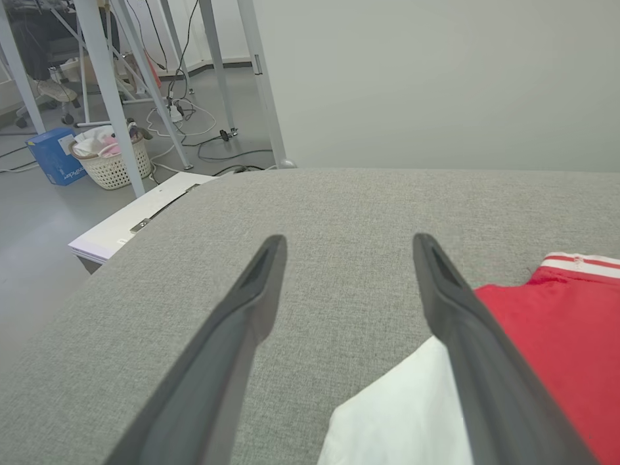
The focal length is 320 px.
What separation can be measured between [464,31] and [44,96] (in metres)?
2.85

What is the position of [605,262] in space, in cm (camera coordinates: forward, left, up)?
(20.1, -20.4, -2.1)

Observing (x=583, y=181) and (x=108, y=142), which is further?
(x=108, y=142)

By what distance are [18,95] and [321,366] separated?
319.4 centimetres

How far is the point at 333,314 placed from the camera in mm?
219

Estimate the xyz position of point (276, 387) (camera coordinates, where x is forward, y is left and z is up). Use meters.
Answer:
(0.188, 0.019, -0.090)

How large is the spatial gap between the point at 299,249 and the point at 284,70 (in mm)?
436

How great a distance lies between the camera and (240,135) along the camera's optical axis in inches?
62.51

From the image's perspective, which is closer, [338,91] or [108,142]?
[338,91]

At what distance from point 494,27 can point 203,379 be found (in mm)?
567

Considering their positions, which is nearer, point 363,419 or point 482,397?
point 482,397

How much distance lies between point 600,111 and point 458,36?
25.2cm

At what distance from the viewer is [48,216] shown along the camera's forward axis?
3.989 feet

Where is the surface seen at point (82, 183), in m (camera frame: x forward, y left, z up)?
(1.393, 0.953, 0.207)

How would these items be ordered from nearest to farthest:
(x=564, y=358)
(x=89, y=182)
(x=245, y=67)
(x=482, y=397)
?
(x=482, y=397) → (x=564, y=358) → (x=89, y=182) → (x=245, y=67)

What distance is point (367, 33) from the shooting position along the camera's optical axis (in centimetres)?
49.2

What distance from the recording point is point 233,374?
68mm

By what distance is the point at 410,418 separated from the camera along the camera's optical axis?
0.519 ft

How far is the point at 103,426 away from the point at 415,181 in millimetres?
331

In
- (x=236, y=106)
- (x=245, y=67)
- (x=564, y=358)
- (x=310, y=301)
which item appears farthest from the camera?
(x=245, y=67)

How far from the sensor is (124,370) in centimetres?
22.0

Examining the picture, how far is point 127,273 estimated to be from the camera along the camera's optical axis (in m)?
0.31

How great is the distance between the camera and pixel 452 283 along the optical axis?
0.08 m
